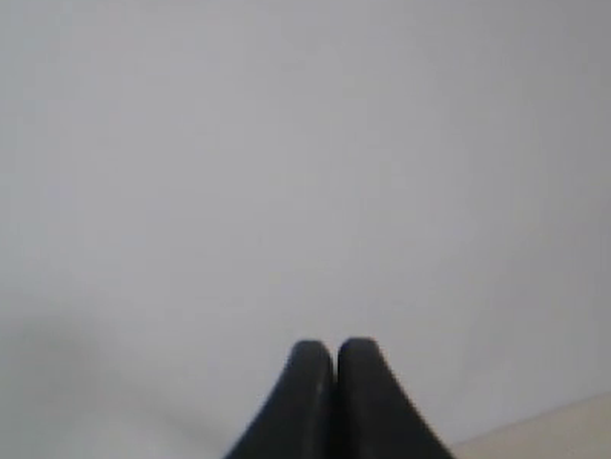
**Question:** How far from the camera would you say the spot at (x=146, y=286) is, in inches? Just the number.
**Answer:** 26.8

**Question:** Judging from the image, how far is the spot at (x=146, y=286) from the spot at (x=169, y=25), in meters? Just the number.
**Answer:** 0.227

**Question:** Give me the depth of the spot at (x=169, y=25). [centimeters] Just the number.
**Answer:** 62.2

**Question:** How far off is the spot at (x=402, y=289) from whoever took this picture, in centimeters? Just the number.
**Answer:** 67.4

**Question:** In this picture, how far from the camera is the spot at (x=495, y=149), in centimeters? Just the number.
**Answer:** 64.1

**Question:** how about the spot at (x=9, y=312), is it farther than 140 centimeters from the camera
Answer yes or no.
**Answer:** no

